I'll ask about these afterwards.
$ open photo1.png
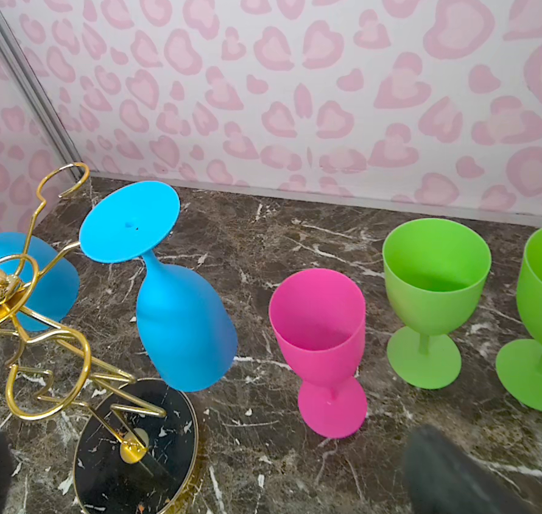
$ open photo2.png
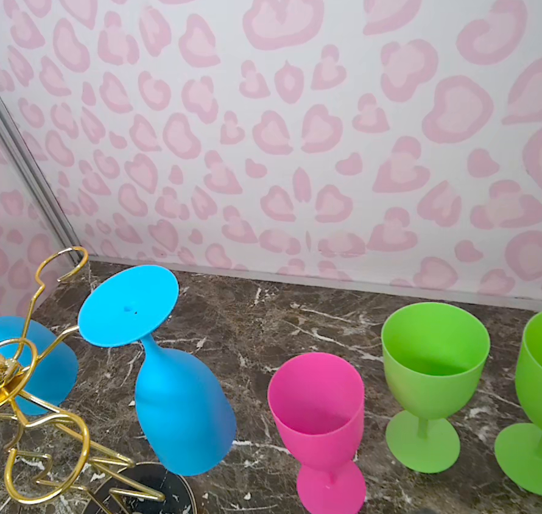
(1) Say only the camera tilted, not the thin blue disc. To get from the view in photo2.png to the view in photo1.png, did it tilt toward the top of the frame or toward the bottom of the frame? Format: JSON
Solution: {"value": "toward the bottom of the frame"}
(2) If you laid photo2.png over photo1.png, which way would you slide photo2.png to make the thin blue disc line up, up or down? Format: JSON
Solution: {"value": "up"}
